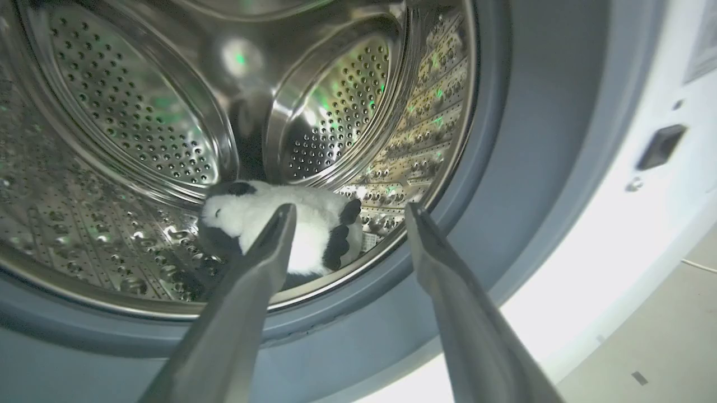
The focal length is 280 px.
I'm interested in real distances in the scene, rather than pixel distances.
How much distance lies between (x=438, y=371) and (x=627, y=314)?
136 millimetres

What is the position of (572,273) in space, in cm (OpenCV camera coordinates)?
(13.1, 4.8, 16.1)

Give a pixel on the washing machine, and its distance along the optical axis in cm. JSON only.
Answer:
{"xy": [615, 235], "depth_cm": 14.6}

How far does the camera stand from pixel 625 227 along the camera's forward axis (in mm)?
144

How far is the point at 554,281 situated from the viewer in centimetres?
16.2

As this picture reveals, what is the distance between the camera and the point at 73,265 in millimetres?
174

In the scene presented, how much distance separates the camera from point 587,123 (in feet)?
0.378

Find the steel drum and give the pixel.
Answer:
(139, 112)

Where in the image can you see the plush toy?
(314, 221)

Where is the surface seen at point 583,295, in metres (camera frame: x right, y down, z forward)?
(0.155, 0.068, 0.180)

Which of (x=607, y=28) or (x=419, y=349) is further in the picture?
(x=419, y=349)

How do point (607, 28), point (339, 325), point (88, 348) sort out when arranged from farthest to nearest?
point (339, 325), point (88, 348), point (607, 28)

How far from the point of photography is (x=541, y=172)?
5.60 inches

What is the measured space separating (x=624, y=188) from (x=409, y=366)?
155mm

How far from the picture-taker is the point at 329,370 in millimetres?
182

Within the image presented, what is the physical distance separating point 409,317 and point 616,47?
18.0cm

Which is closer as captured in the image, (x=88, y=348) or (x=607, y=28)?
(x=607, y=28)

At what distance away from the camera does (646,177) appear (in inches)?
4.88

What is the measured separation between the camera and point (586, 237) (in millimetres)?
141

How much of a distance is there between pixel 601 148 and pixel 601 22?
0.050 meters
